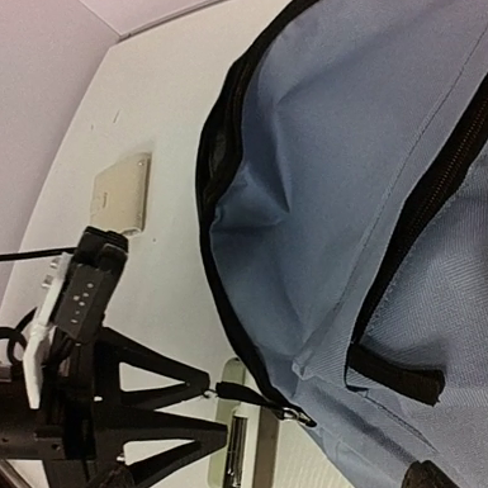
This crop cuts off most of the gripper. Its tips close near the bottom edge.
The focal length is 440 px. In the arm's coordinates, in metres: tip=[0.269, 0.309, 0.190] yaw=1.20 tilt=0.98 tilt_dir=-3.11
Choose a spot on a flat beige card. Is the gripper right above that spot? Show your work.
Flat beige card: at (119, 195)
Going straight down, the gripper lands at: (433, 450)
Gap right in the image ~ -0.305 m
Gap up in the image ~ 0.274 m
Image right, in the arm's axes = (cos(yaw), sin(yaw)) = (cos(1.20), sin(1.20)) = (0.362, 0.932)
Image up, in the arm's axes = (-sin(yaw), cos(yaw)) = (-0.932, 0.362)
Move = gap right * image right + gap up * image up = -0.305 * (0.362, 0.932) + 0.274 * (-0.932, 0.362) = (-0.366, -0.185) m
Goal = tip + move = (0.269, 0.309) + (-0.366, -0.185) = (-0.097, 0.124) m
Length of the move = sqrt((-0.366)**2 + (-0.185)**2) = 0.410 m
Lined up (within 0.02 m)? 0.410 >= 0.02, so no
